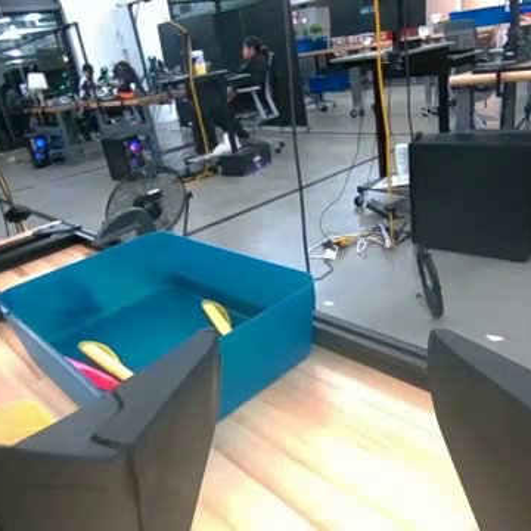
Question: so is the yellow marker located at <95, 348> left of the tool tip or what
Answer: yep

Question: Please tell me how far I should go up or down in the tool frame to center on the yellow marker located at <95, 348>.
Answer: down: 16.2 centimetres

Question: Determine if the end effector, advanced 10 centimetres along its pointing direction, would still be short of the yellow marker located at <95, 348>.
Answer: yep

